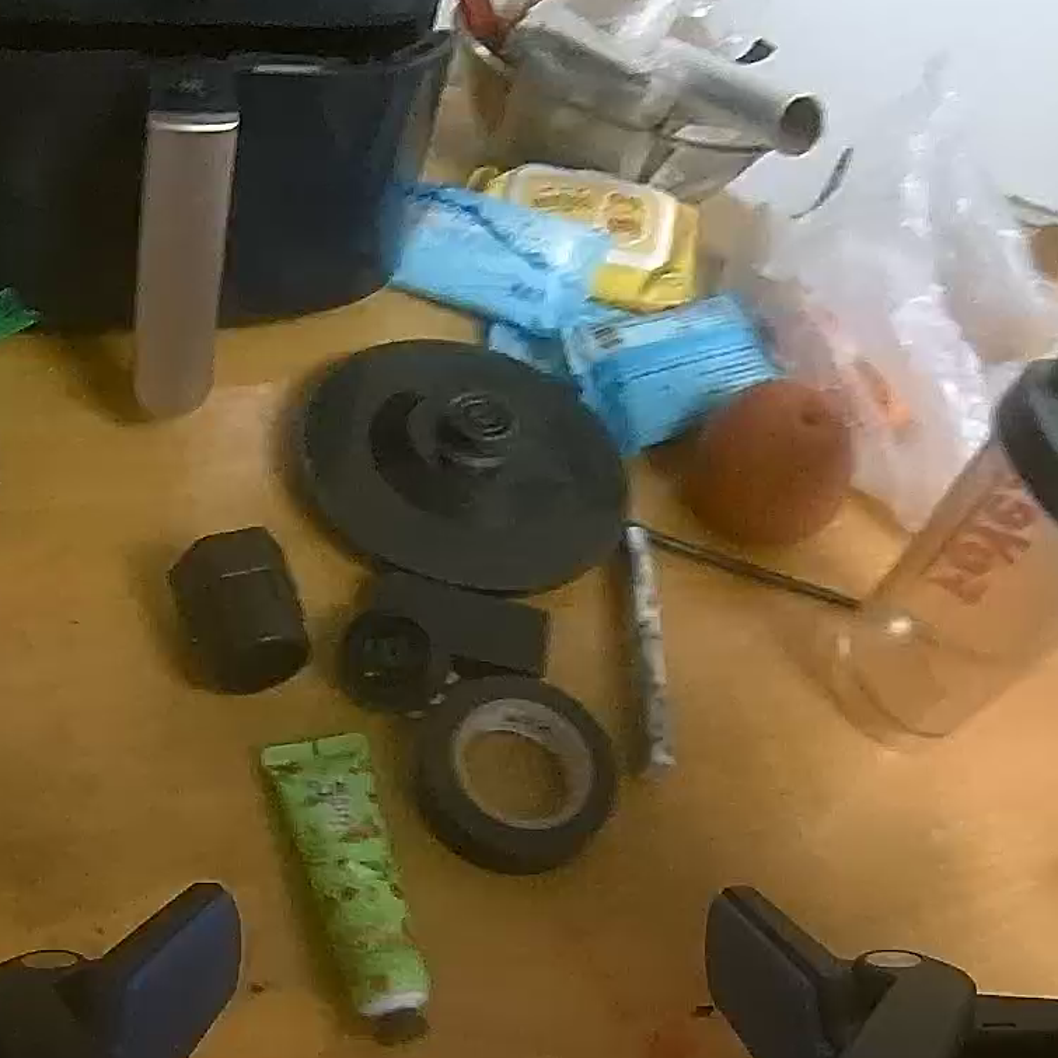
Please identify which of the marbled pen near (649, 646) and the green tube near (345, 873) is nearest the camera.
Going with the green tube.
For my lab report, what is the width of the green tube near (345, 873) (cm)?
Close to 3.1 centimeters.
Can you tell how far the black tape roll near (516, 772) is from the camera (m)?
0.389 meters from the camera.
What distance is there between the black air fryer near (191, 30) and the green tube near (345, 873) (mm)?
Looks like 338 millimeters.
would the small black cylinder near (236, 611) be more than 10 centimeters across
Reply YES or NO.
NO
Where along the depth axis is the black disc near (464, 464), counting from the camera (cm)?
Roughly 43.5 centimeters.
